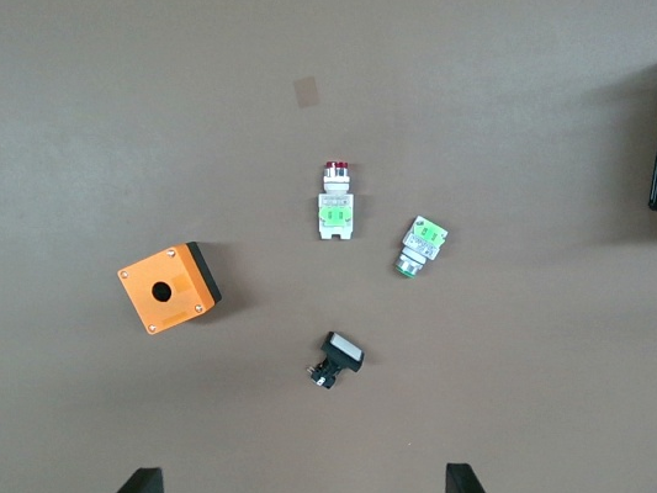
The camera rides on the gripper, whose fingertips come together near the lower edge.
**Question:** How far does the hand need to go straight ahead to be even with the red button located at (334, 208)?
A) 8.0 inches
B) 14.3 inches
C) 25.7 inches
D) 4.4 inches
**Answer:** B

